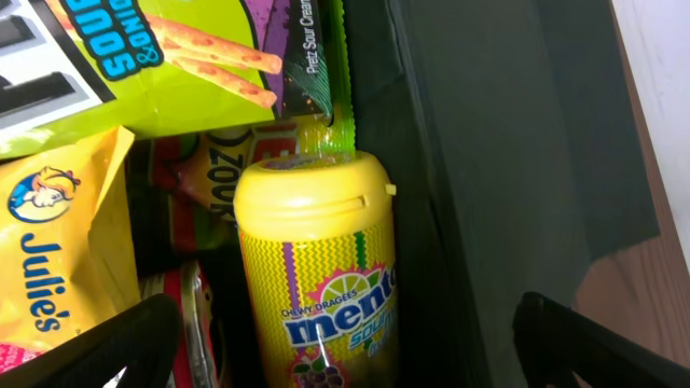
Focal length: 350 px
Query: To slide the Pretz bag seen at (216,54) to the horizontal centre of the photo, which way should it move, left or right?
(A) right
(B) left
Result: A
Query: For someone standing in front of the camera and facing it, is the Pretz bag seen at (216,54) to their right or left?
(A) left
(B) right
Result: B
